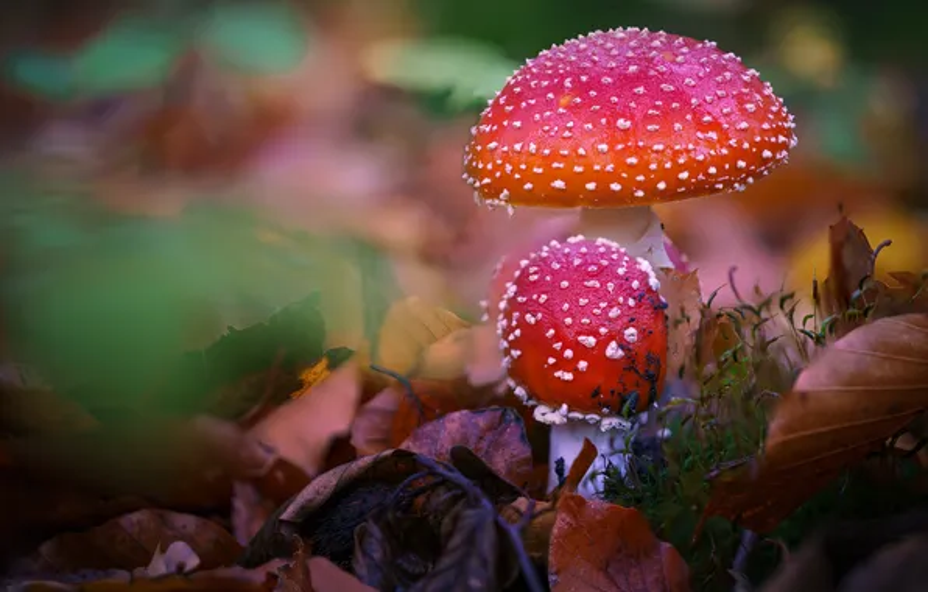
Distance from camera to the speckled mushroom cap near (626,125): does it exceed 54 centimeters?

Nope.

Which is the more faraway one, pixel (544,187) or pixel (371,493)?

It's pixel (544,187).

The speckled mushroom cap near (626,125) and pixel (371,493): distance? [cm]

Roughly 14.5 centimeters in a straight line.

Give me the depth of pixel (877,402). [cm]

The camera is 28.2 centimeters from pixel (877,402).

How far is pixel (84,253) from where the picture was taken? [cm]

It's 28.6 centimeters away.

